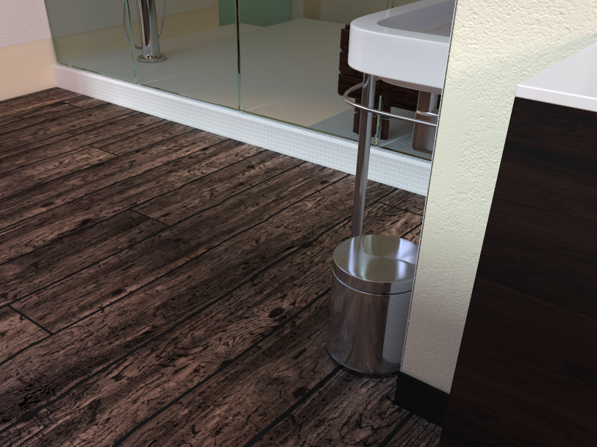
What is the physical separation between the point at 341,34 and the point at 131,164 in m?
0.98

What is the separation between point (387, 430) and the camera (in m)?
1.39

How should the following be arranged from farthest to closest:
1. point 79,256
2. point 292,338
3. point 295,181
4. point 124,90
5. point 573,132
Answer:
point 124,90 > point 295,181 > point 79,256 > point 292,338 > point 573,132

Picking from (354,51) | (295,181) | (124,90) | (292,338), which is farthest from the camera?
(124,90)

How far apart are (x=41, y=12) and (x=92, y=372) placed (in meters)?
2.53

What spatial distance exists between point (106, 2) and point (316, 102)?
1.26m

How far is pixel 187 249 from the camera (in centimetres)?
203

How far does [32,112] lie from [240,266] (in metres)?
1.83

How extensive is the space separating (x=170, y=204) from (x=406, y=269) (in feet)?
3.75

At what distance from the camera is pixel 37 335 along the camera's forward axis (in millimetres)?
1639

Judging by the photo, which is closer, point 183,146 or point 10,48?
point 183,146

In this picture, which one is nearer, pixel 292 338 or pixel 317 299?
pixel 292 338

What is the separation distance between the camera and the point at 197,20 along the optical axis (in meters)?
2.78

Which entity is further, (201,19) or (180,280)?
(201,19)

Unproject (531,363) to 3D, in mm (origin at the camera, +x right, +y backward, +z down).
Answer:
(256, -724, 155)

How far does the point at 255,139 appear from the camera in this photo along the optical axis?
2.82 meters

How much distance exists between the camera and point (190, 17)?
280cm

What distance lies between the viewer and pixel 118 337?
1.64 m

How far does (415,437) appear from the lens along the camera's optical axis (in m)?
1.38

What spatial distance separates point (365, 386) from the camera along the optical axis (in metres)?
1.51

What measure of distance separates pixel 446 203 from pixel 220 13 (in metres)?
1.84

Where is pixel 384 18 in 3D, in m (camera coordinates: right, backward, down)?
(0.18, -1.40, -0.43)

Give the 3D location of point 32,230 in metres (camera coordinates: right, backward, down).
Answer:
(-0.88, -2.12, 0.02)
